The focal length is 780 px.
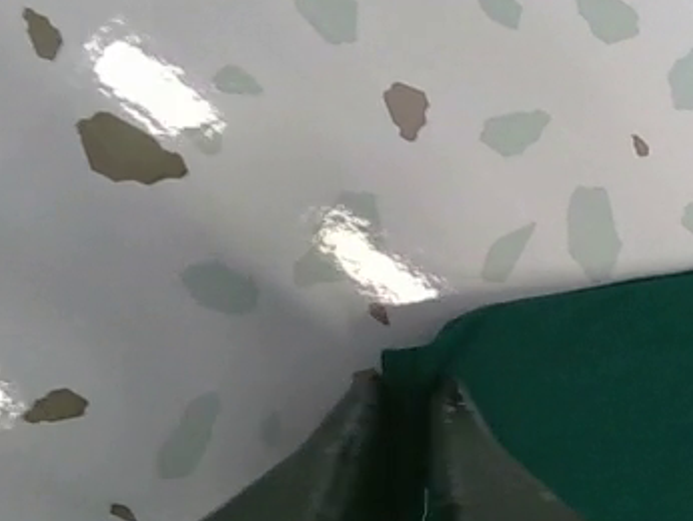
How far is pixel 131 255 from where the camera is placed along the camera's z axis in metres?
0.146

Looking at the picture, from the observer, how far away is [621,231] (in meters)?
0.161

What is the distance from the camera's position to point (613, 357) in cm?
16.0

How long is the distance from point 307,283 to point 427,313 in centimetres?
2.5

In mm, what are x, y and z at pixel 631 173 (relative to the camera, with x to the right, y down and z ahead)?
(61, -19, 160)

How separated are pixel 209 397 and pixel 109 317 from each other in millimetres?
23

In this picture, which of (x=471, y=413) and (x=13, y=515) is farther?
(x=13, y=515)

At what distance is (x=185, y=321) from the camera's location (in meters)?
0.148

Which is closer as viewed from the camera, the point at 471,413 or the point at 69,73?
the point at 471,413

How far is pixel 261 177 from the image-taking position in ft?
0.487

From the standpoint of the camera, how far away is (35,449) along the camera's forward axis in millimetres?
146

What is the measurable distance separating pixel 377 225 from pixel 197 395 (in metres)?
0.046

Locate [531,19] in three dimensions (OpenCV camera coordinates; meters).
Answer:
(0.038, -0.049, 0.154)

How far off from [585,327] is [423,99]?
0.058m

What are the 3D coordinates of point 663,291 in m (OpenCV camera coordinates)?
(0.069, 0.007, 0.162)

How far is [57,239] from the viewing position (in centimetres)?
14.4

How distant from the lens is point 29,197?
0.143 meters

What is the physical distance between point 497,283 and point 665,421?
0.165ft

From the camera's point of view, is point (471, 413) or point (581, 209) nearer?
point (471, 413)

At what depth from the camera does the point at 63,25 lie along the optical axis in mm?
142

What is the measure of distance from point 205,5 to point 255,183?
33 millimetres
